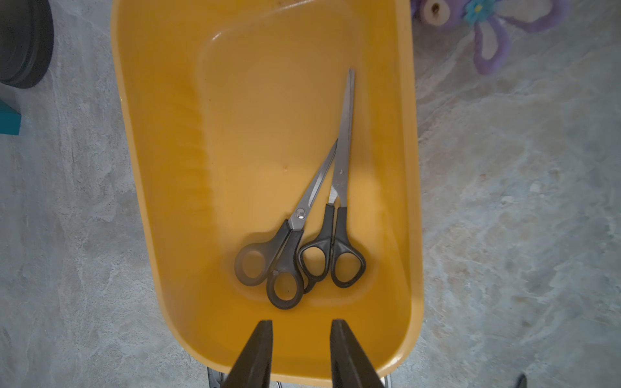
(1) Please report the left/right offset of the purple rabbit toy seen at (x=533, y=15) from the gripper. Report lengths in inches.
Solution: Best guess: 4.6 inches to the right.
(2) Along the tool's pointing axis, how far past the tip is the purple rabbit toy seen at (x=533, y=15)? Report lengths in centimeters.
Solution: 7.6 centimeters from the fingertips.
